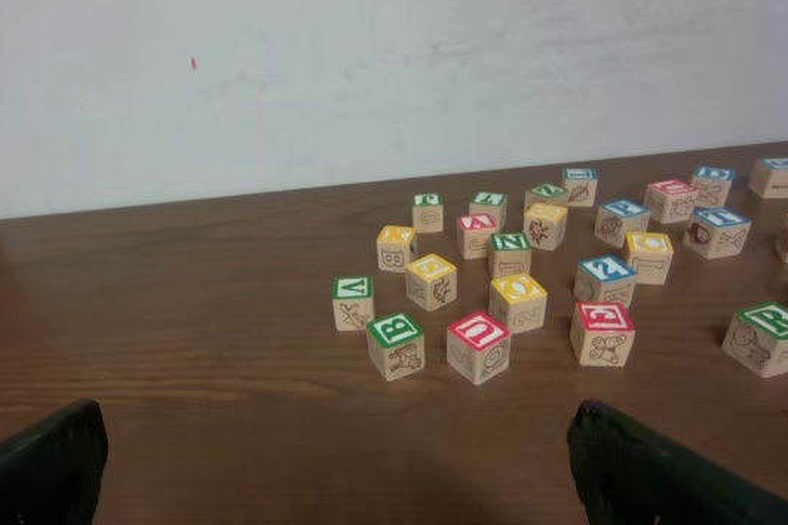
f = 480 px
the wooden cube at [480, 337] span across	0.04 m
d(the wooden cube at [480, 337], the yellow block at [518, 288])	0.06 m
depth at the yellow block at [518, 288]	0.34 m
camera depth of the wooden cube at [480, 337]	0.31 m
